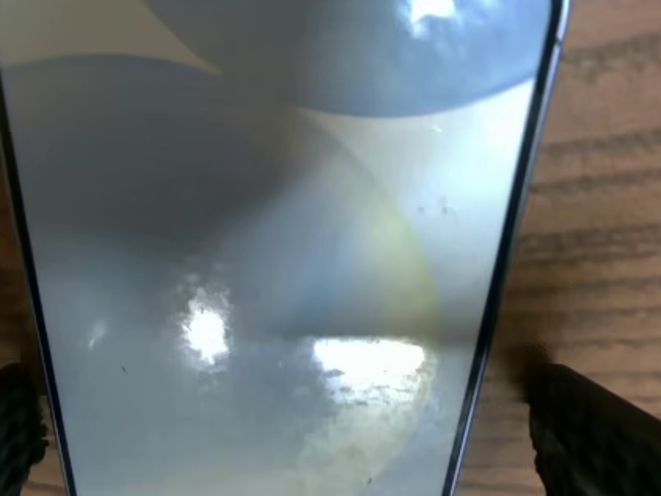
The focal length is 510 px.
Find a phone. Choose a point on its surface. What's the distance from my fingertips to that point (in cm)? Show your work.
Where the fingertips would meet: pixel (267, 394), depth ≈ 9.5 cm
Phone: pixel (273, 90), depth ≈ 7.3 cm
Ahead = object depth - fingertip depth = 7.3 - 9.5 = -2.2 cm
Right of the fingertips ≈ 0.1 cm
Down from the fingertips ≈ -5.1 cm
Distance = √(ahead² + right² + down²) = √((-2.2)² + 0.1² + (-5.1)²) = 5.6 cm
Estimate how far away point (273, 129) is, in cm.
7.5
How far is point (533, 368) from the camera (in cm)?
9.8
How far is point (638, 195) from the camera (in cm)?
8.4
